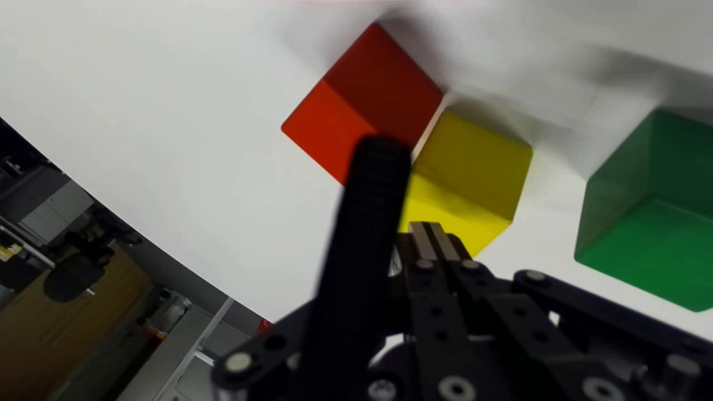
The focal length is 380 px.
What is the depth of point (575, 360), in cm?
7.7
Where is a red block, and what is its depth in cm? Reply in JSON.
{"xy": [373, 100], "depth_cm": 16.7}
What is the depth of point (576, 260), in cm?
16.2
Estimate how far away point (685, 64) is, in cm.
13.8
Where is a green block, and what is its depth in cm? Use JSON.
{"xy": [663, 189], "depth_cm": 12.7}
